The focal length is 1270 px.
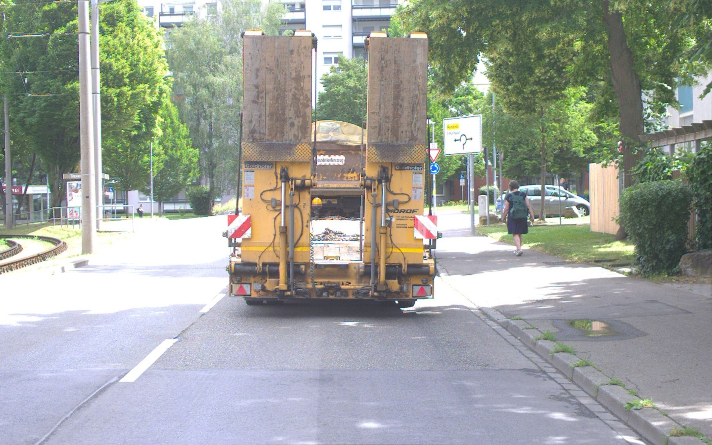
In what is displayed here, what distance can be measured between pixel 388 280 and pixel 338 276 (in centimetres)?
64

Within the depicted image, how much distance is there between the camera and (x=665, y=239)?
1989 centimetres

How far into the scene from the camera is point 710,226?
20665mm

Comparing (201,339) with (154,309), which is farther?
(154,309)

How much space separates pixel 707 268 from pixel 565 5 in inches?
347

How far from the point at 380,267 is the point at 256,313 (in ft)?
6.93

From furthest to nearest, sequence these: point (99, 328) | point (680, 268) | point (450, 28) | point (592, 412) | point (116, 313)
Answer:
1. point (450, 28)
2. point (680, 268)
3. point (116, 313)
4. point (99, 328)
5. point (592, 412)

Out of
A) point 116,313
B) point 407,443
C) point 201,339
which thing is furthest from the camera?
point 116,313

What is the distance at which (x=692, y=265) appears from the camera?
19513 mm

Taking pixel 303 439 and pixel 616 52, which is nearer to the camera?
pixel 303 439

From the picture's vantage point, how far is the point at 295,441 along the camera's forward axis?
7.90m

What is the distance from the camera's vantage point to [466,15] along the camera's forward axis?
2667cm

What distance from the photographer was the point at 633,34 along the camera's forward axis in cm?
2862

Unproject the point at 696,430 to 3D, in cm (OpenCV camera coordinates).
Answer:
(214, 132, 793)

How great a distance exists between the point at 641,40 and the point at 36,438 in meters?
25.8

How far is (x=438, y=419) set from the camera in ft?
28.9

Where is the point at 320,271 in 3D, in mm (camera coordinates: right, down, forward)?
(-396, 639, 15229)

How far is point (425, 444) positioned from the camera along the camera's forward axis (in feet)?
25.9

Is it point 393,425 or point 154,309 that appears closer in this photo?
point 393,425

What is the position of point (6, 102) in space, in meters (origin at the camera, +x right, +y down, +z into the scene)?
(-19.79, -6.52, 72.36)

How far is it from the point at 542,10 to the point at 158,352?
54.4ft

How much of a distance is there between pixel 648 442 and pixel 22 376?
543 centimetres

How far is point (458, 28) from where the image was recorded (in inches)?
1115
